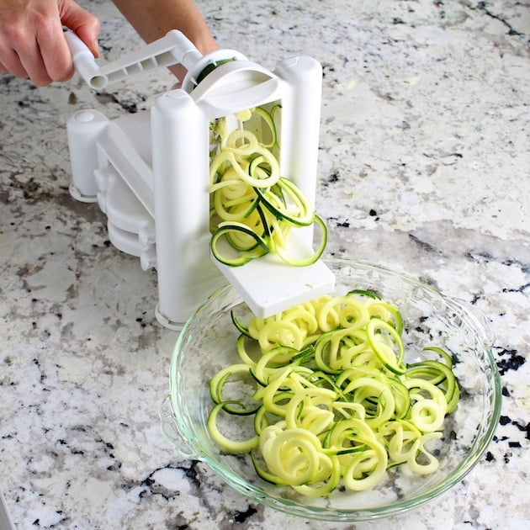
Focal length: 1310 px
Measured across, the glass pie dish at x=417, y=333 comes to 26.5 cm.
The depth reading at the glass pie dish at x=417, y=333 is 109.8 cm.
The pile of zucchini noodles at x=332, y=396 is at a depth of 99.9 cm.
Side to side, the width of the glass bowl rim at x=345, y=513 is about 23.8 cm.
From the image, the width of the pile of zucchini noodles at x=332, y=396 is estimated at 19.3 cm.
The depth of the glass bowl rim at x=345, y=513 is 93.0 cm.
